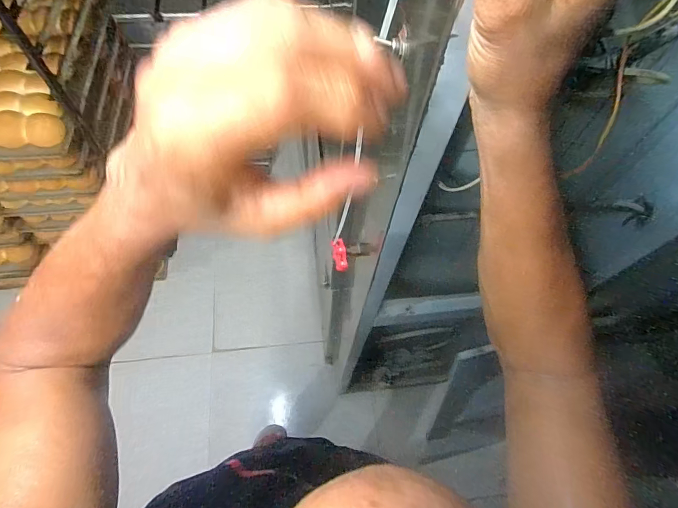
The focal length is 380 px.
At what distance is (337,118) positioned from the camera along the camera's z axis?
0.122 meters

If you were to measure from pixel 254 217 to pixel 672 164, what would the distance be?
22.65 inches

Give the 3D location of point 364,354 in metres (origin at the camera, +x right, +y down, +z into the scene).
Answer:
(0.088, 0.345, 1.292)

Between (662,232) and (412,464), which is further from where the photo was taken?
(412,464)

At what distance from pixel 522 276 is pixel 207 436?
4.384 ft

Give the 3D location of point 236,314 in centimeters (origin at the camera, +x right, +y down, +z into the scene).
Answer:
(-43.3, 25.8, 159.8)

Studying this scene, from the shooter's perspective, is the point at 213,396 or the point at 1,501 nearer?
the point at 1,501

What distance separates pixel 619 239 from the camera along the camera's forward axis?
1.878ft

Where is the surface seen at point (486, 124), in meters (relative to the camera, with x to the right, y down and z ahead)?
(0.087, -0.077, 0.223)

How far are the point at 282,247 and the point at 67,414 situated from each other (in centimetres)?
137.3

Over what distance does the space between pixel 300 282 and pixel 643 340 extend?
1254 mm

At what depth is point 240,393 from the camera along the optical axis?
1437 mm

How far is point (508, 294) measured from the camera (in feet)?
0.954

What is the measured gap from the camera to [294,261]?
1.629 meters

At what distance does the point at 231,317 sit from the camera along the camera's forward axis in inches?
62.63

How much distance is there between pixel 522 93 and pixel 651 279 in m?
0.475

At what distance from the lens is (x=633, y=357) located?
0.543 m

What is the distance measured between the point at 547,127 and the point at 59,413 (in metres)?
0.355

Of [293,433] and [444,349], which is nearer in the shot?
[444,349]

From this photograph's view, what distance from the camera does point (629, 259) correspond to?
549mm

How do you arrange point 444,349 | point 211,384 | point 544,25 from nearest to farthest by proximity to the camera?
point 544,25, point 444,349, point 211,384

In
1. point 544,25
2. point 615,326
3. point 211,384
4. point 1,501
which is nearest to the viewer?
point 544,25

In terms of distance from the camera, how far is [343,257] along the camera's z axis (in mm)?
515
